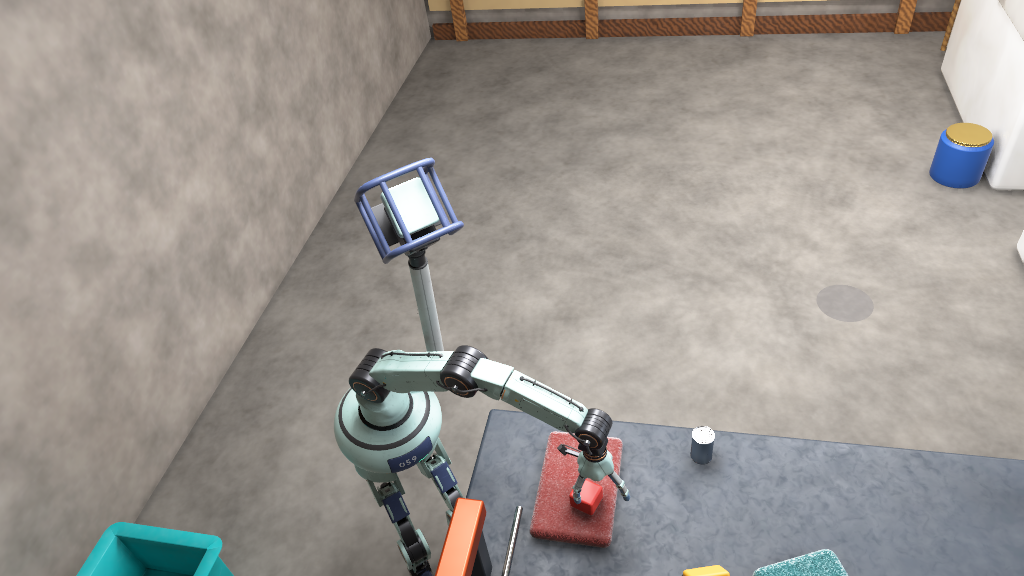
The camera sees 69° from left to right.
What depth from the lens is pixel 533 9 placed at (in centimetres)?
604.6

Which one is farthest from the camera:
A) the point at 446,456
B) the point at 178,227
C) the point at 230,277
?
the point at 230,277

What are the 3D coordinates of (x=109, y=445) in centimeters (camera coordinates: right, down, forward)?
(-163.0, 63.8, 301.1)

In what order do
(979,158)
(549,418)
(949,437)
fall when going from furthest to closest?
1. (979,158)
2. (949,437)
3. (549,418)

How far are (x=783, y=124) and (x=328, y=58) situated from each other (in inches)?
115.46

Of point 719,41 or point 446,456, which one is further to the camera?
point 719,41

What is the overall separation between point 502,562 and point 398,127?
12.972ft

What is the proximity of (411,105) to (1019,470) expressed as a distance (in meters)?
4.547

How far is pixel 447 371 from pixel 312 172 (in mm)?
3033

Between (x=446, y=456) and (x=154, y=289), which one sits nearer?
(x=446, y=456)

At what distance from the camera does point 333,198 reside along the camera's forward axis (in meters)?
4.786

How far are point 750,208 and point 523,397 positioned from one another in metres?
2.898

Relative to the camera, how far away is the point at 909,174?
14.124ft

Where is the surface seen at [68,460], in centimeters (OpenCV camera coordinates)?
(-167.6, 65.2, 281.0)

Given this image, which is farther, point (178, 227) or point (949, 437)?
point (178, 227)

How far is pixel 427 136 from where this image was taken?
5.214 m

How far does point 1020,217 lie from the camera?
393.8 cm

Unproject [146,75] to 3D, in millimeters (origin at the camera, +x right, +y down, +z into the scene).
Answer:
(-1521, -884, 3095)

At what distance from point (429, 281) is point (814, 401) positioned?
2022 millimetres

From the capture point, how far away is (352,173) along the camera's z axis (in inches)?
195.90

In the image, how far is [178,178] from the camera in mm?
3326

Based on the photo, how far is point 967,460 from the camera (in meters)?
2.025

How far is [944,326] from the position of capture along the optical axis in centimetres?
346.0
